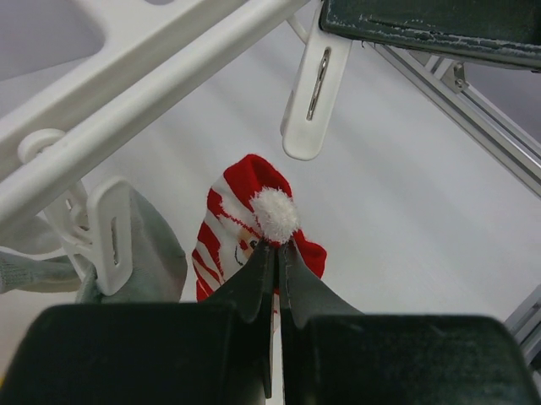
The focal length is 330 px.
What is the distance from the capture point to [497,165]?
1.835ft

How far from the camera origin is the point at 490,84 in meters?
0.660

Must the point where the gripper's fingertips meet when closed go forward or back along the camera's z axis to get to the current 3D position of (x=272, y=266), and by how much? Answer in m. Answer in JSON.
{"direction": "back", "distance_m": 0.040}

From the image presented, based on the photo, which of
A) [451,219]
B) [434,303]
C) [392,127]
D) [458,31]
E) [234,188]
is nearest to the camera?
[458,31]

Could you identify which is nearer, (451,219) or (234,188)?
(234,188)

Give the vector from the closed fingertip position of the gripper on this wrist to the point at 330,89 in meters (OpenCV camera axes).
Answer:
(0.018, -0.057, -0.038)

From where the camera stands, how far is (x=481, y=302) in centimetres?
43.9

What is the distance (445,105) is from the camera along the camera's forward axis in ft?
1.963

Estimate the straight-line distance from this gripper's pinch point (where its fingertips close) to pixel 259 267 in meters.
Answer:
0.044

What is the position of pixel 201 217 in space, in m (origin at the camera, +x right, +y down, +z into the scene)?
(-0.098, 0.019, 0.444)

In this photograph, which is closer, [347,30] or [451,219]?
[347,30]

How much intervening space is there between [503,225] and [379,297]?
0.246 meters

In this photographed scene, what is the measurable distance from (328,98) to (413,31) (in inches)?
1.27

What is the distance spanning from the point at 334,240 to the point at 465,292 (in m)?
0.190

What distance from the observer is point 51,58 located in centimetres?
52.2

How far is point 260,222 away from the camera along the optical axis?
12.9 centimetres

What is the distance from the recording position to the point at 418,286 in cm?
43.9

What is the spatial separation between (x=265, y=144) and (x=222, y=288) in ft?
1.443

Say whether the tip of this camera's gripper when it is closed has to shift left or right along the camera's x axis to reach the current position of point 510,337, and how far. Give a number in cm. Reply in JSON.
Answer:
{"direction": "right", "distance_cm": 2.2}

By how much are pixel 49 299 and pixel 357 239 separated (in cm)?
38.6

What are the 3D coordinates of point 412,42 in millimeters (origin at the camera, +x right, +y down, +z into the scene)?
(43, -50, 102)

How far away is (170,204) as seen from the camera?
44.7 cm

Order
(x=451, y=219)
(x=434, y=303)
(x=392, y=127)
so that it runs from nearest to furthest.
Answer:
(x=434, y=303)
(x=451, y=219)
(x=392, y=127)

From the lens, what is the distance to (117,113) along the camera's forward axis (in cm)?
8.2

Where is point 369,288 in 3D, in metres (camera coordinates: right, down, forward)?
(0.124, 0.111, 0.428)

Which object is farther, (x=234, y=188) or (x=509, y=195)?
(x=509, y=195)

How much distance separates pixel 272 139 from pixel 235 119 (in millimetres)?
70
